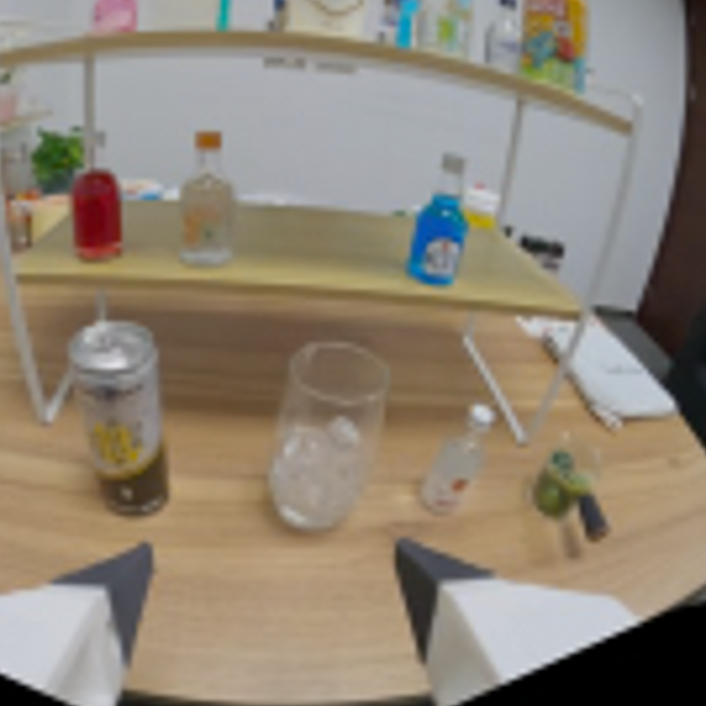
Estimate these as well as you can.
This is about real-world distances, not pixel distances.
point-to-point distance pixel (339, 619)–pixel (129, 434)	0.187 metres
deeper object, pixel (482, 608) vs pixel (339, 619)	pixel (339, 619)
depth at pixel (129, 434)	0.259 metres
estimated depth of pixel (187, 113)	1.756 metres
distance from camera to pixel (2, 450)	0.315 metres
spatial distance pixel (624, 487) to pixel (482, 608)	0.441 metres
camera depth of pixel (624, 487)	0.422 metres
